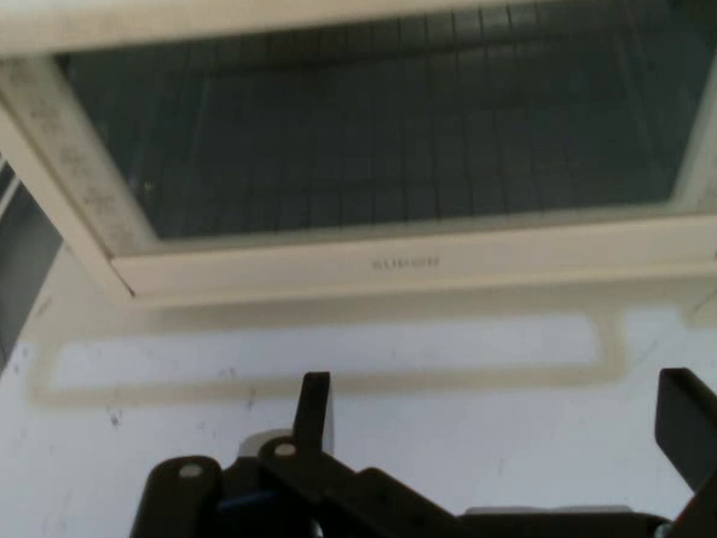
- What's nearer the camera in this picture, the spot at 713,98 or the spot at 294,260? Answer in a sentence.
- That's the spot at 713,98.
- Work out how far the spot at 76,513 is from the camera's viewpoint. Answer in a sentence.
- The depth is 46.7 centimetres.
- Give me the direct distance from the spot at 576,433 to the spot at 275,322. Tell me briefly.
- Roughly 21.9 centimetres in a straight line.
- The spot at 275,322 — depth? Answer in a sentence.
- Its depth is about 53.1 centimetres.
- How far off is the spot at 351,69 from whoever took this picture? Tell me briefly.
- About 41.1 centimetres from the camera.
- How far into the scene is the spot at 576,433, counting from the camera? Answer in a sentence.
- I'd say 44.9 centimetres.
- The spot at 210,386 is how far from the camera? Tell me briefly.
- About 50.7 centimetres.
- How far does the spot at 210,386 sit from the spot at 351,69? Tell me briefly.
- Approximately 23.7 centimetres.
